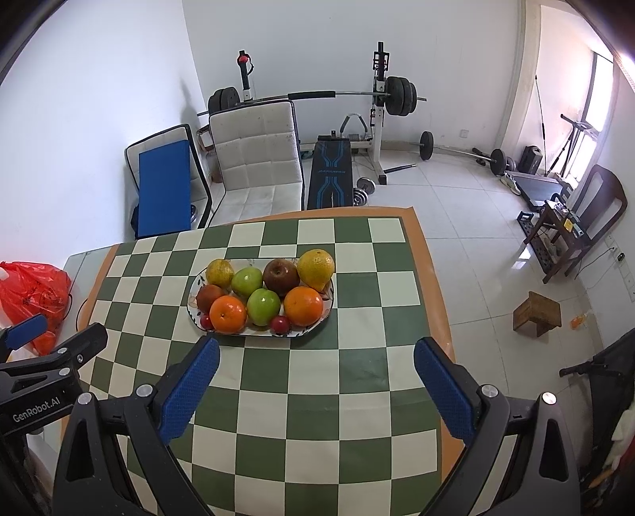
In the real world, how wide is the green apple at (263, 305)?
about 5.2 cm
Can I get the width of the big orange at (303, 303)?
about 6.3 cm
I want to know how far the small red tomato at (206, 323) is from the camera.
about 38.7 cm
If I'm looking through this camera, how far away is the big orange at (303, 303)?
about 38.0 cm
